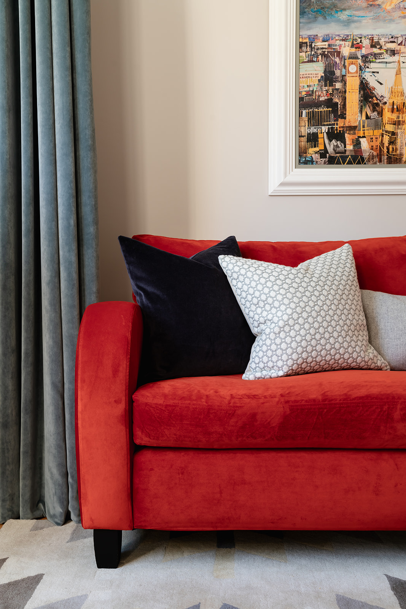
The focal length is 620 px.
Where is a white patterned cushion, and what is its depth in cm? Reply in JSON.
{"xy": [302, 315], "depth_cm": 153.8}
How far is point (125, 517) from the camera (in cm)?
139.8
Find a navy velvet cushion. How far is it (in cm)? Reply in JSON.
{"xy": [187, 312], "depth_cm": 160.2}
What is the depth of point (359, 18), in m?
2.21
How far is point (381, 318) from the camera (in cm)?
171.2
